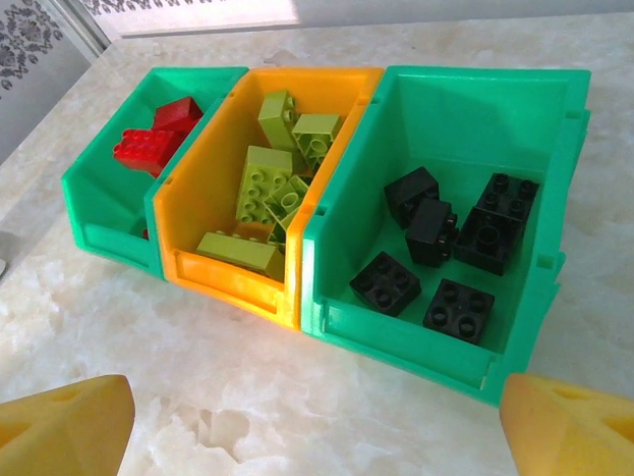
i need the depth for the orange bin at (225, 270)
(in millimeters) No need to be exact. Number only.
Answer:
267
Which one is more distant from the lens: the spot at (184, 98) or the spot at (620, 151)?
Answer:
spot at (184, 98)
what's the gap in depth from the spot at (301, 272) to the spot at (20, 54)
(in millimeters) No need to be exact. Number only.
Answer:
383
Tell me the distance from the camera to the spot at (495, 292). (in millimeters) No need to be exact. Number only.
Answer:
246
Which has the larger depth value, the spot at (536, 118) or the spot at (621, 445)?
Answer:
spot at (536, 118)
